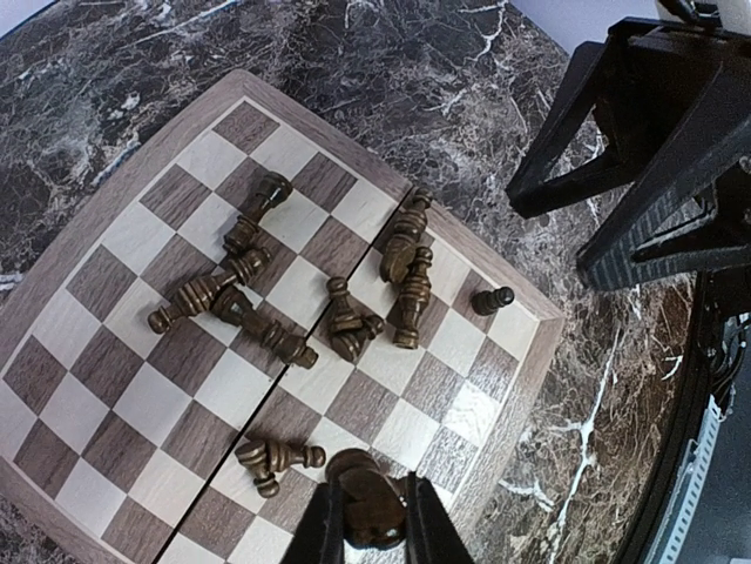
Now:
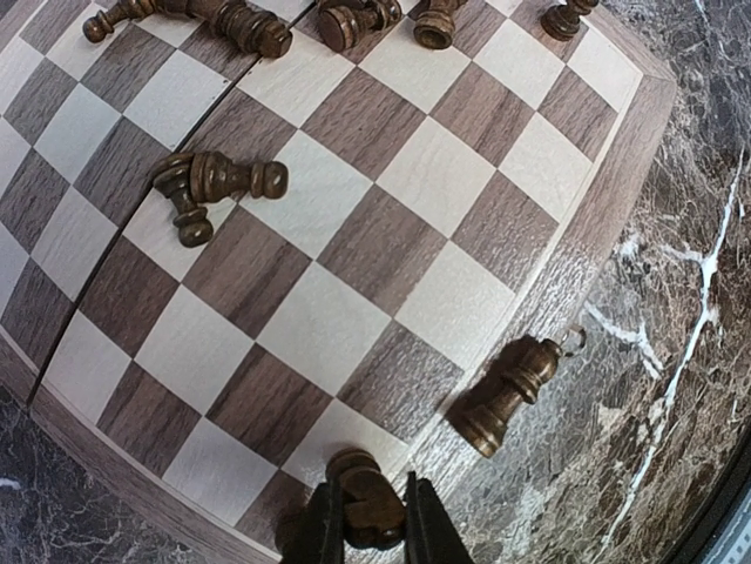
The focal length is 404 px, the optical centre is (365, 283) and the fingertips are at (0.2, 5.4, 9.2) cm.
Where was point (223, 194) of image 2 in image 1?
[288, 468]
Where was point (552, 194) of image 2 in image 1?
[474, 431]
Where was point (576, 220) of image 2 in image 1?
[489, 442]
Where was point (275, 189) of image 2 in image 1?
[319, 464]
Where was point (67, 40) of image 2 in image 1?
[122, 313]
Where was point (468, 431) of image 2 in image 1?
out of view
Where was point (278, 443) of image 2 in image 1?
out of view
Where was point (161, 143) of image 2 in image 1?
[230, 425]
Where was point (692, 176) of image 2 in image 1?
[574, 370]
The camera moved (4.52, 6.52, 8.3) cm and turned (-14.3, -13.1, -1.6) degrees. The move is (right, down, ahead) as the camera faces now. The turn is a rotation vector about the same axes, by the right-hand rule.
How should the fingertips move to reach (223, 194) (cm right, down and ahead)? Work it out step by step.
In image 1: (288, 468)
Lens distortion: too large to triangulate
Estimated depth ≈ 10.9 cm
Right of the camera ≈ -4.1 cm
Down from the camera ≈ -2.6 cm
From the fingertips = (right, down, depth) - fingertips = (-4.1, -2.6, 10.9) - (0.2, 5.4, 9.2) = (-4.3, -8.0, 1.7) cm
Is that point where the fingertips would close? no
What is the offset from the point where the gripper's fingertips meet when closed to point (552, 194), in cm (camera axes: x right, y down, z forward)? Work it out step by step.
In image 1: (474, 431)
Lens distortion: too large to triangulate
Estimated depth ≈ 13.0 cm
Right of the camera ≈ 6.6 cm
Down from the camera ≈ -3.2 cm
From the fingertips = (right, down, depth) - fingertips = (6.6, -3.2, 13.0) - (0.2, 5.4, 9.2) = (6.4, -8.6, 3.8) cm
Is that point where the fingertips would close? no
